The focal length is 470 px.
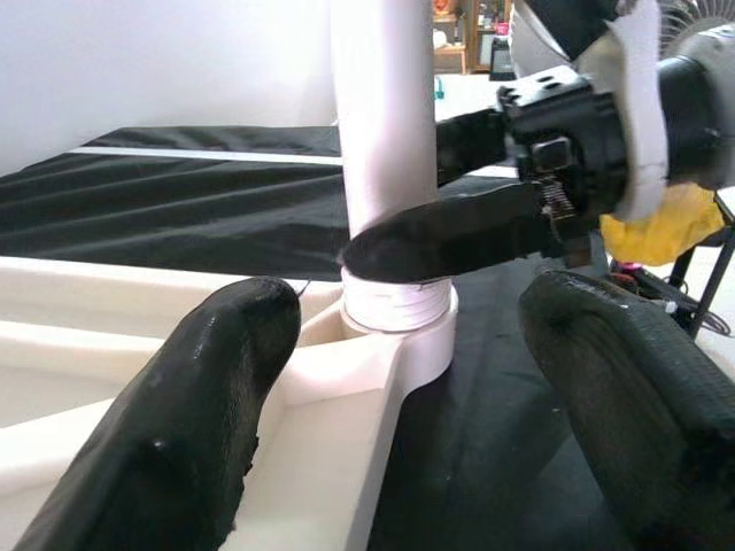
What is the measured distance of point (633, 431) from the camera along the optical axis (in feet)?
0.21

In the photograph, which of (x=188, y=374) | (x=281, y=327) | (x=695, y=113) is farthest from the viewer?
(x=695, y=113)

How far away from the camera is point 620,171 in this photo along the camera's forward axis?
0.15 meters

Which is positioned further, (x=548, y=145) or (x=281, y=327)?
(x=548, y=145)

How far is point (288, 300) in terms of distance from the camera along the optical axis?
96 millimetres

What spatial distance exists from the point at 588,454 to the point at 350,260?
0.12m

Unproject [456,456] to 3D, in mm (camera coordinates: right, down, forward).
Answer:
(39, 84, 209)

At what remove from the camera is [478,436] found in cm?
21.6

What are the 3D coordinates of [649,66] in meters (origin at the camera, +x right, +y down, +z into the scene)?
(0.086, -0.063, 0.140)

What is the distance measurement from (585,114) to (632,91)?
0.01 meters

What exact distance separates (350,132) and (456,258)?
0.07m

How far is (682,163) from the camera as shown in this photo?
0.16 m

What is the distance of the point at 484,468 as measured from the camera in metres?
0.20

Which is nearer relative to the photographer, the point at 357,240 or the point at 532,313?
the point at 532,313

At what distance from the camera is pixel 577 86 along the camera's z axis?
152 mm

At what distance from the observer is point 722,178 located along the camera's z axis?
0.16 metres

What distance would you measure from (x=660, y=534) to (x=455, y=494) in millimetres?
142

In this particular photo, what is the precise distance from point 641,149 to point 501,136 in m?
0.06

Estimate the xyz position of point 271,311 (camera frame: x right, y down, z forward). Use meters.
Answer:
(-0.019, 0.008, 0.088)

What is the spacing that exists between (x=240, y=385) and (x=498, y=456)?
170 millimetres

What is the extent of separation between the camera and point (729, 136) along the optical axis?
0.15m

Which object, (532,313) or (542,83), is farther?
(542,83)

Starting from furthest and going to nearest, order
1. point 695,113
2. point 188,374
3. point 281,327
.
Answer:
point 695,113 → point 281,327 → point 188,374
